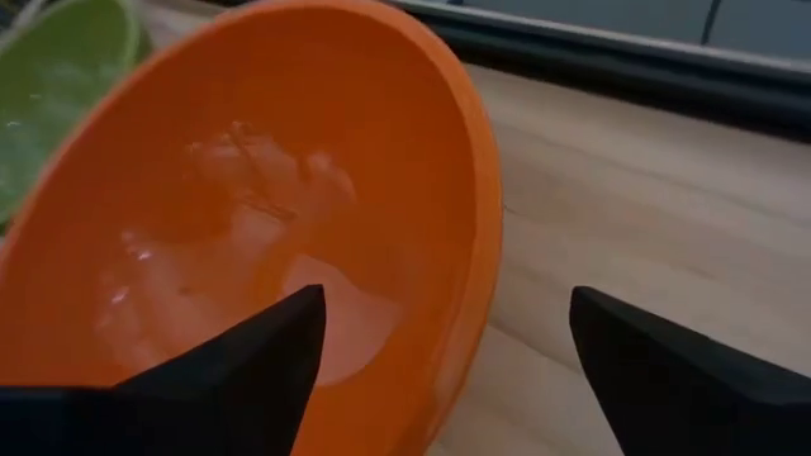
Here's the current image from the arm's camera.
Query: Along the direction of approach, how far does the orange bowl at x=280, y=166 lie ahead of the tips in inches?
Result: 4.8
Query: Quick one: lateral offset from the jaws to the orange bowl at x=280, y=166 in inches? Use signs: + is right.
Result: -3.1
